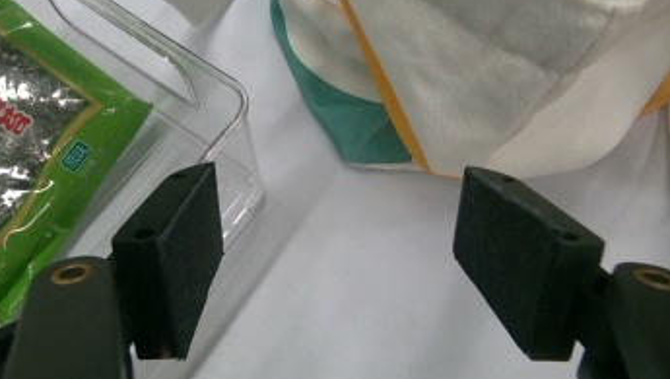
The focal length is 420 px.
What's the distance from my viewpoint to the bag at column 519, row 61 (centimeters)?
~11.4 centimeters
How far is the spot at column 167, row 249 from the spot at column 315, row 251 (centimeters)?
~12.5 centimeters
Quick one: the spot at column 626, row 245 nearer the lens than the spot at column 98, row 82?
Nope
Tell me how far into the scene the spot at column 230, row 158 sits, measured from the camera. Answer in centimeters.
~21.1 centimeters
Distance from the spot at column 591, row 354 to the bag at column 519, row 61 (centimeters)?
~7.4 centimeters
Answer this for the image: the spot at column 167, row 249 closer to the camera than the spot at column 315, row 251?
Yep
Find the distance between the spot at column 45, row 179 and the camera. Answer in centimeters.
~16.9 centimeters
